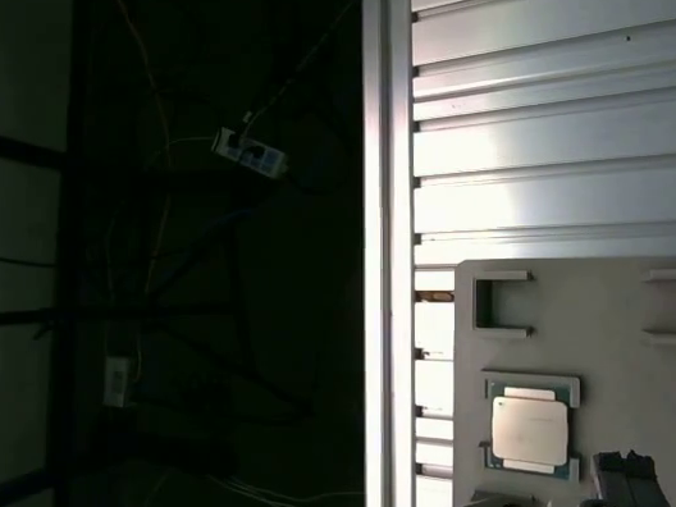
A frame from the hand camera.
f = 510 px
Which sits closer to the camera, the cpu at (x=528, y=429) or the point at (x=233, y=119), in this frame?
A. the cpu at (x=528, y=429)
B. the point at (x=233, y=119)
A
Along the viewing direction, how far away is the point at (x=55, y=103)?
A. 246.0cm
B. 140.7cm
B
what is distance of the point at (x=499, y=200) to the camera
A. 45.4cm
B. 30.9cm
B
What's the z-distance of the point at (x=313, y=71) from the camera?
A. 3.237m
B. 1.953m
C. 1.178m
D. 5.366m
C
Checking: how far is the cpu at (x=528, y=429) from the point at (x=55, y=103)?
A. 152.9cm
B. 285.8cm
A
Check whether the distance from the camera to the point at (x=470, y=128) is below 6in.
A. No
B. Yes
A
